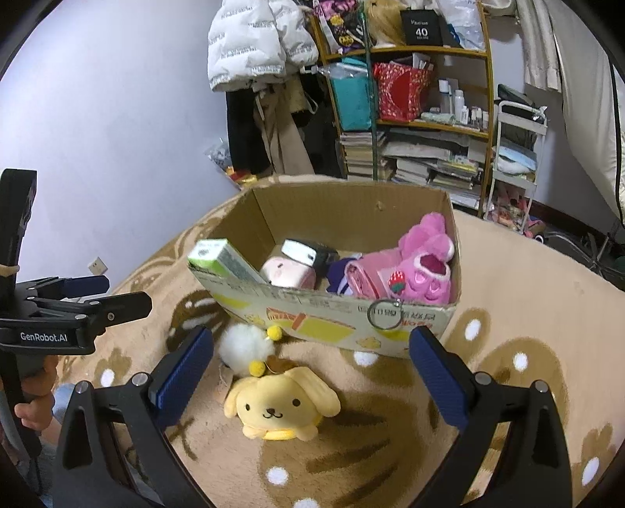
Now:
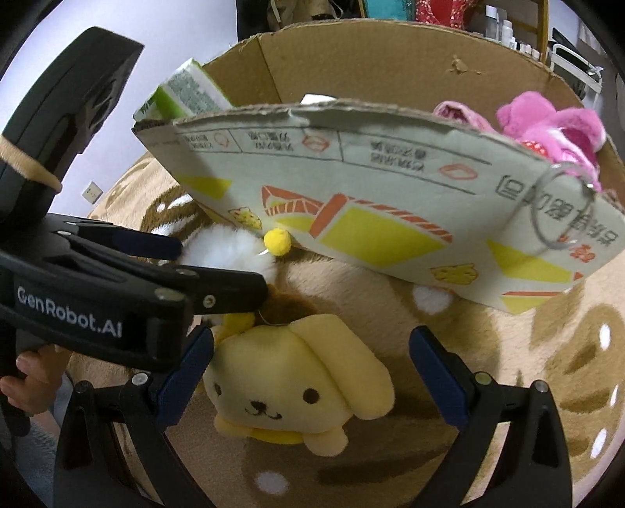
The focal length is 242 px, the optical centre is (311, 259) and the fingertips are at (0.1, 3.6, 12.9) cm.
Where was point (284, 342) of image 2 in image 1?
[281, 379]
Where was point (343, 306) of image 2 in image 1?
[313, 365]
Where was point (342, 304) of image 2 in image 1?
[313, 364]
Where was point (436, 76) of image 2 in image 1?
[367, 213]
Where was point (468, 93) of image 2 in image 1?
[388, 222]
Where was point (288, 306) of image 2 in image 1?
[282, 364]
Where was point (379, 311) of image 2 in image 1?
[333, 366]
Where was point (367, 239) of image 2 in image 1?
[321, 330]
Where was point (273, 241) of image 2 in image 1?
[272, 332]
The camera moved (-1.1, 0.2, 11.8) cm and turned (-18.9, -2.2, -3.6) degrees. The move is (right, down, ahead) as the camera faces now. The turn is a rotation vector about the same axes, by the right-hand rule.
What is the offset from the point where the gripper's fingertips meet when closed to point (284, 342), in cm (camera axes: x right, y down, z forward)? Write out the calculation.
Same point in image 1: (281, 379)
Lens distortion: too large to triangulate
Estimated depth ≈ 9.7 cm
Right of the camera ≈ -1.2 cm
Down from the camera ≈ 3.5 cm
Offset = (right, down, depth) - fingertips = (-1.2, 3.5, 9.7) - (0.1, 3.6, 12.9) = (-1.3, -0.1, -3.2) cm
Is that point where the fingertips would close? maybe
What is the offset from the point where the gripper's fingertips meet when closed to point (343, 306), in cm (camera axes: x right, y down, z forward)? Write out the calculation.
Same point in image 1: (313, 365)
Lens distortion: too large to triangulate
Estimated depth ≈ 14.0 cm
Right of the camera = (x - centre x) × depth / focal length = (343 - 311) × 14.0 / 242 = 1.9 cm
Down from the camera = (y - centre y) × depth / focal length = (306 - 259) × 14.0 / 242 = 2.7 cm
Offset = (right, down, depth) - fingertips = (1.9, 2.7, 14.0) - (0.1, 3.6, 12.9) = (1.8, -0.9, 1.1) cm
Is that point where the fingertips would close? maybe
